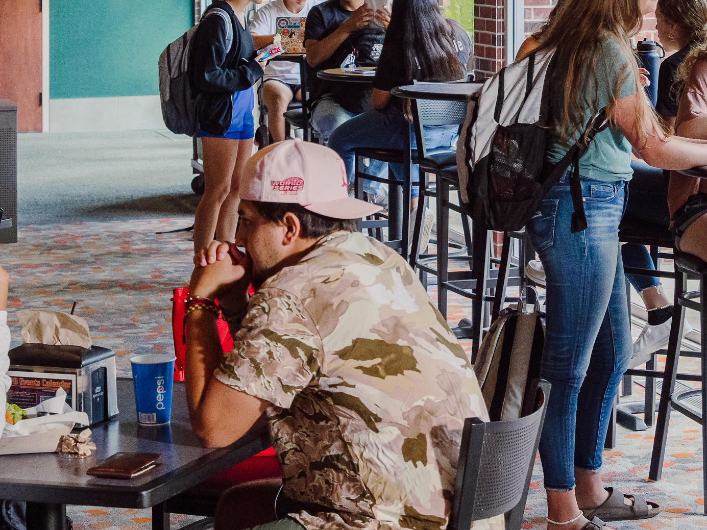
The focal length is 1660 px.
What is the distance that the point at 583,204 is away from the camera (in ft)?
13.2

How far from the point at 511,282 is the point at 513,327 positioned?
462 cm

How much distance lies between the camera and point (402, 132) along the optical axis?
23.4 ft

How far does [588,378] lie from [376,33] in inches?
171

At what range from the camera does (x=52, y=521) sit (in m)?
2.75

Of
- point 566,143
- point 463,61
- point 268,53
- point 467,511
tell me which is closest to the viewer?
point 467,511

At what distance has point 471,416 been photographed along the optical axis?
2.55 metres

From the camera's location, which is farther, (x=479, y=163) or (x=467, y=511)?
(x=479, y=163)

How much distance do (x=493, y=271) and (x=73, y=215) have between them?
4355 millimetres

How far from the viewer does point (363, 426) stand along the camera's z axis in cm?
251

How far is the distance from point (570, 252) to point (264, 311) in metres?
1.70

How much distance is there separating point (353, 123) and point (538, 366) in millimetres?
4428

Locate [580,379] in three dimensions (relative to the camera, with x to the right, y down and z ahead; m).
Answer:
(0.56, 0.29, 4.11)

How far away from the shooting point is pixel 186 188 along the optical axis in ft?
38.5

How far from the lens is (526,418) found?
2.49 m

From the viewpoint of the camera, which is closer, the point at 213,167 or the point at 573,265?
the point at 573,265

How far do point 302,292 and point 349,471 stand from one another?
11.2 inches

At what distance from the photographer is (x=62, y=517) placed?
277 cm

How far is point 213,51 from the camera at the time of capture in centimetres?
759

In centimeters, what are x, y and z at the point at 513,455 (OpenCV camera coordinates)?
(24, 28, 248)

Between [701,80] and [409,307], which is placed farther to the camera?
[701,80]

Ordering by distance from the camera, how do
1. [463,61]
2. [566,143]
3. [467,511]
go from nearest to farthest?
[467,511], [566,143], [463,61]

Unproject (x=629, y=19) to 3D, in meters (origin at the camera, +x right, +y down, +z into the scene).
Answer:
(0.67, -0.60, 3.96)
